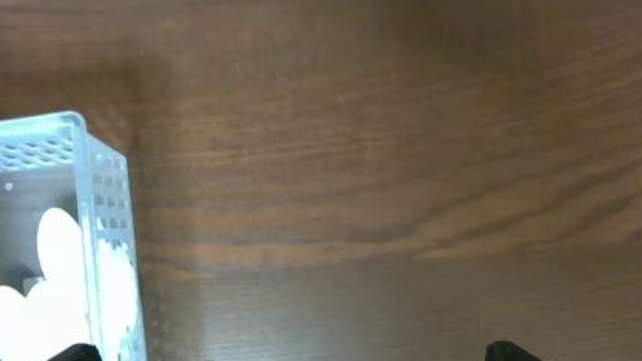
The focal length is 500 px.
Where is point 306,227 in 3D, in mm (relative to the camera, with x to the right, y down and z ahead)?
(-11, 33, 348)

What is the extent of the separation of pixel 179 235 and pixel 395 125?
0.17m

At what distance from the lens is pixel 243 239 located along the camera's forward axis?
0.35 meters

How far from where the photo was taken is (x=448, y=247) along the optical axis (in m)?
0.35

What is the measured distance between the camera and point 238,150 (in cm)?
35.4

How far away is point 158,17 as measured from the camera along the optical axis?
0.36 meters

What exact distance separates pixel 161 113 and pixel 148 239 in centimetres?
9.1

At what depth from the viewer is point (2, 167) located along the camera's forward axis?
0.33 m

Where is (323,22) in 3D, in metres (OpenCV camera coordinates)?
(0.001, -0.112, 0.362)

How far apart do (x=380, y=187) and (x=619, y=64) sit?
18.4 cm

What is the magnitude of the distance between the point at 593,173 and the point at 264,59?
0.24 metres

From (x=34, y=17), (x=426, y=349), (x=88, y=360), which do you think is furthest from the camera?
(x=34, y=17)

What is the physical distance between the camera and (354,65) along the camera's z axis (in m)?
0.36

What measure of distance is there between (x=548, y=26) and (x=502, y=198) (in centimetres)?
12.4

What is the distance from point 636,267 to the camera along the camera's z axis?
34.6cm

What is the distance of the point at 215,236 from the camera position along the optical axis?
1.141ft

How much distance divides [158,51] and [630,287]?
0.36 meters

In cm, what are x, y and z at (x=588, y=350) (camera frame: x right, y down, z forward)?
(17.7, 11.4, 34.1)

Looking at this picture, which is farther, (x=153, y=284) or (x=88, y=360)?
(x=153, y=284)

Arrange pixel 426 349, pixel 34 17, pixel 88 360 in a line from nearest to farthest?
pixel 88 360 → pixel 426 349 → pixel 34 17

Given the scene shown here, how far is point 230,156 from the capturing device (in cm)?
35.3

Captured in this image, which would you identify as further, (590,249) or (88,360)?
(590,249)
